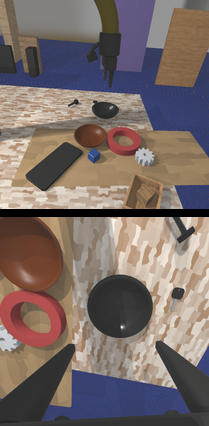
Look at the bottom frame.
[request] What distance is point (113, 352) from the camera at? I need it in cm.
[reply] 28.1 cm, roughly.
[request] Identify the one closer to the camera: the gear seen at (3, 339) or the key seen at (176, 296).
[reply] The key.
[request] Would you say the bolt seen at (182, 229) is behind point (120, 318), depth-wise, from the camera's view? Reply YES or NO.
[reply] NO
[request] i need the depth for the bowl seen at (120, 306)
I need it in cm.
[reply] Its depth is about 23.3 cm.
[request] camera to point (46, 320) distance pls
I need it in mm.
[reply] The depth is 273 mm.
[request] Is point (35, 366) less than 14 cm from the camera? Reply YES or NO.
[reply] NO
